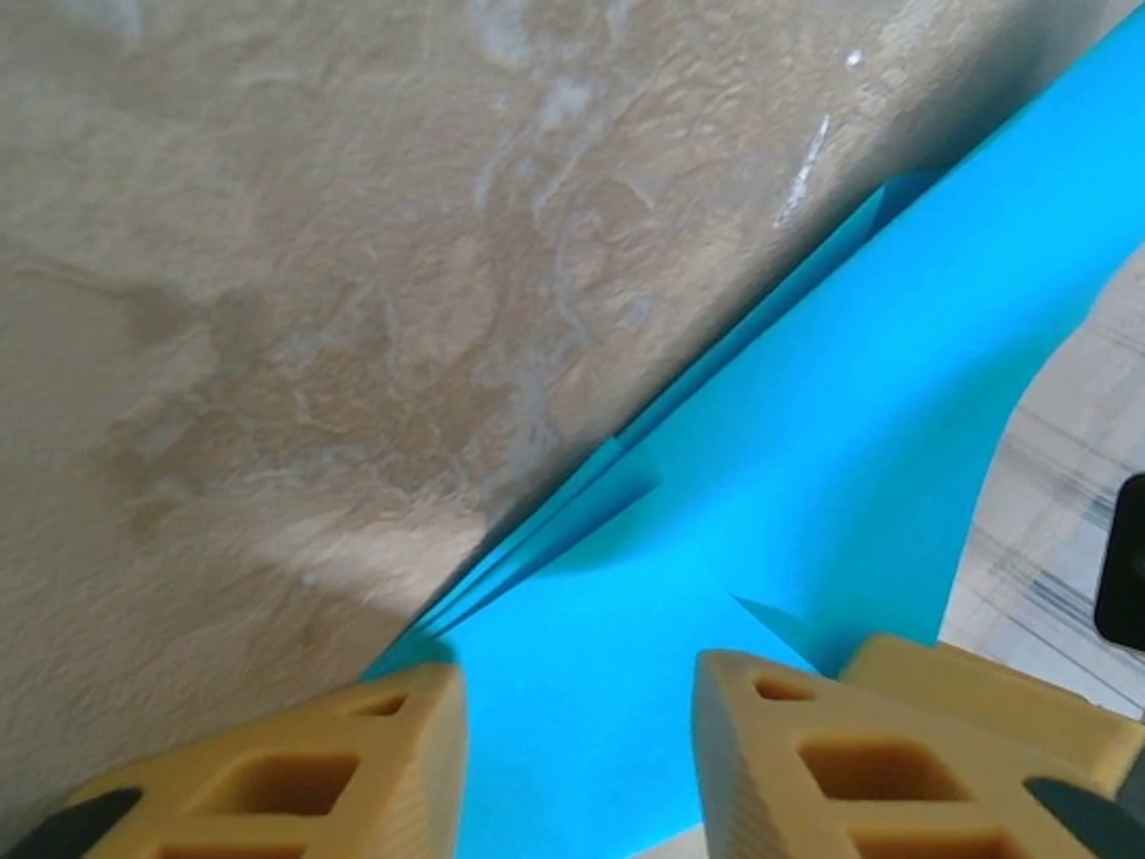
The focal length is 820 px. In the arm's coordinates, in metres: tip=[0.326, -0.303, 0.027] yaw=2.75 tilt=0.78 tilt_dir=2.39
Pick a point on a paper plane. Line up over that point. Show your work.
Paper plane: at (824, 458)
Spot straight below the gripper: (532, 651)
Offset right in the image ≈ 0.048 m
Offset up in the image ≈ 0.004 m
Image right, in the arm's axes = (cos(yaw), sin(yaw)) = (cos(2.75), sin(2.75)) = (-0.924, 0.382)
Image up, in the arm's axes = (-sin(yaw), cos(yaw)) = (-0.382, -0.924)
Move = offset right × image right + offset up × image up = 0.048 × (-0.924, 0.382) + 0.004 × (-0.382, -0.924) = (-0.046, 0.015) m
Goal = tip + move = (0.326, -0.303) + (-0.046, 0.015) = (0.280, -0.288) m
Length of the move = √((-0.046)² + 0.015²) = 0.048 m
Lined up before moving (within 0.02 m)? 0.048 ≥ 0.02, so no
